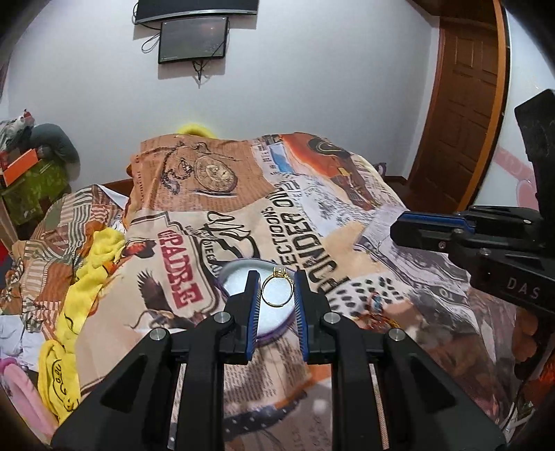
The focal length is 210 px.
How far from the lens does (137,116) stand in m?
1.00

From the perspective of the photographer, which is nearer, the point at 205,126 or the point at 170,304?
the point at 170,304

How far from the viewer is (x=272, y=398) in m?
0.15

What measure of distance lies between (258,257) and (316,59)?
1.46m

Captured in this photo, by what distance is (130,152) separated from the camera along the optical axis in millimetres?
1116

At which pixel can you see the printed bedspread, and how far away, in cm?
[347, 243], 29.6 cm

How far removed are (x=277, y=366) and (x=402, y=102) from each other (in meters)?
2.15

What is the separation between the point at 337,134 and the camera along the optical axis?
154.5cm

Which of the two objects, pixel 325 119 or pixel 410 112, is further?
pixel 410 112

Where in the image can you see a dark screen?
(193, 40)

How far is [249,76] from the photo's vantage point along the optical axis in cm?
109.9

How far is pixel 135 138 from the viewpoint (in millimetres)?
1082

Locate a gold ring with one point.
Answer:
[276, 290]

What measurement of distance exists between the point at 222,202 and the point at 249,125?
1.00 meters

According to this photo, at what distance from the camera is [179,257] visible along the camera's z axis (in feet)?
0.90

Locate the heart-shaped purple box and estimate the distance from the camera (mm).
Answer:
(239, 278), 249 mm

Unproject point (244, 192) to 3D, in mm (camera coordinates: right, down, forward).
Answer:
(-91, -85, 568)

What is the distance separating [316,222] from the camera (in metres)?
0.37

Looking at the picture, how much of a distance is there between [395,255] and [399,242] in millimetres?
211

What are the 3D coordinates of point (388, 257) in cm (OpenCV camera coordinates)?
(16.2, 5.0, 28.2)

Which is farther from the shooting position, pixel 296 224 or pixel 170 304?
pixel 296 224
